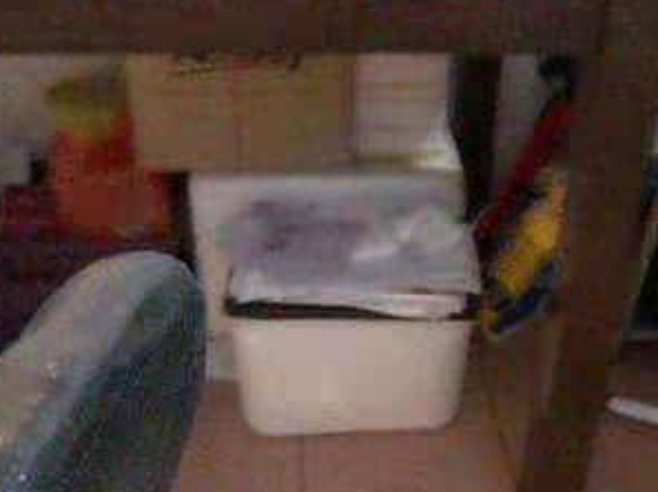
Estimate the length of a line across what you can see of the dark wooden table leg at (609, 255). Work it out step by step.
True size ≈ 7.7 cm
Endpoints: (563, 247), (637, 260)
Apparent size = √((637 − 563)² + (260 − 247)²) = 75 px
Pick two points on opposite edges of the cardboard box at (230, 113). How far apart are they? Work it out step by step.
True size ≈ 28.9 cm
Endpoints: (134, 113), (353, 113)
Apparent size = 353 − 134 = 219 px
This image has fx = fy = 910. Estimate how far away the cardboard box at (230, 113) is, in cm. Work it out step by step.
Distance from the camera = focal length × true size / apparent size = 910 × 28.9 / 219 = 120.1 cm
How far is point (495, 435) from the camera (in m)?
1.229
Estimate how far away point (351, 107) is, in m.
1.238
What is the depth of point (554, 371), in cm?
95.9
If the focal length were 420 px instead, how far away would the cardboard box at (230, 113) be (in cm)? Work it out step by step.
Distance from the camera = focal length × true size / apparent size = 420 × 28.9 / 219 = 55.4 cm
